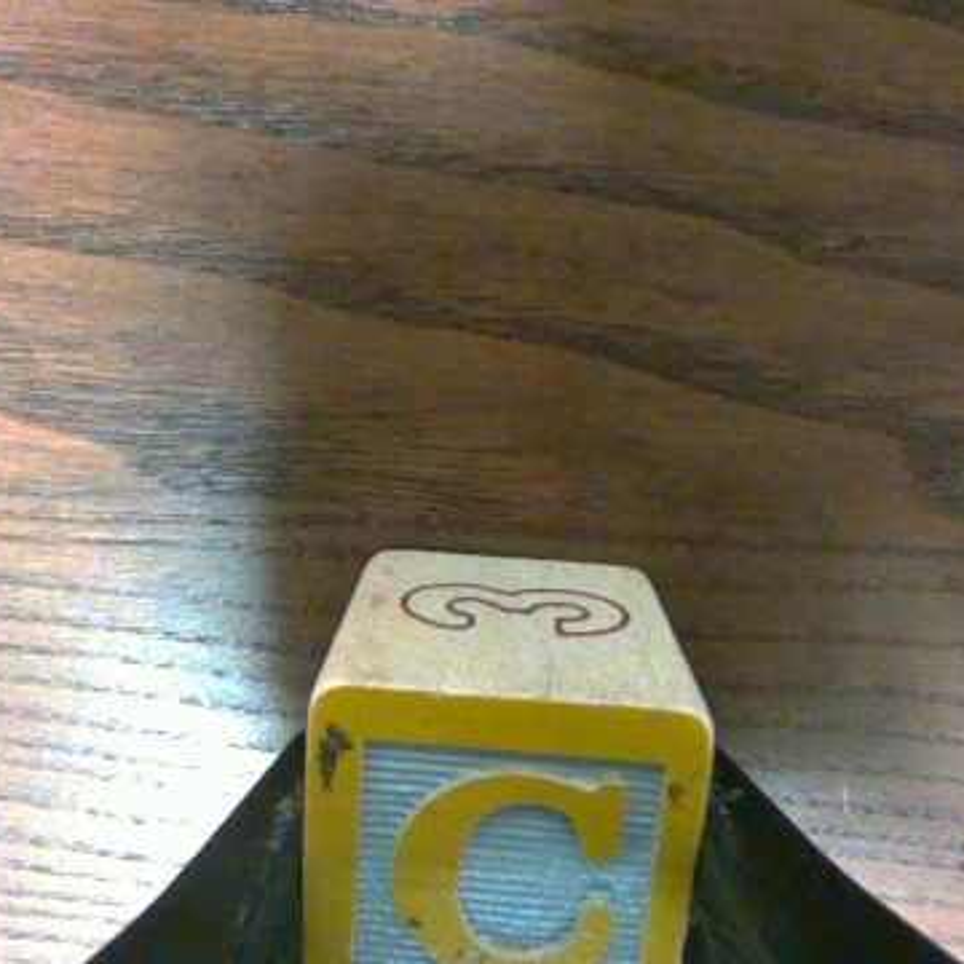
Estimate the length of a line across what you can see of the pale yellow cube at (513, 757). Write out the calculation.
True size ≈ 3.2 cm
Endpoints: (309, 757), (710, 757)
Apparent size = 710 - 309 = 401 px
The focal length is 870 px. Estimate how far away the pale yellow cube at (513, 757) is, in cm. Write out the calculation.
Distance = focal length * true size / apparent size = 870 * 3.2 / 401 = 6.9 cm
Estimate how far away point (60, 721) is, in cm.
10.0
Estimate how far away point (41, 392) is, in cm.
9.0
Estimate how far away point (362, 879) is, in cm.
7.2
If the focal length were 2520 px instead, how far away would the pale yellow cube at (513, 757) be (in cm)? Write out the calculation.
Distance = focal length * true size / apparent size = 2520 * 3.2 / 401 = 20.1 cm
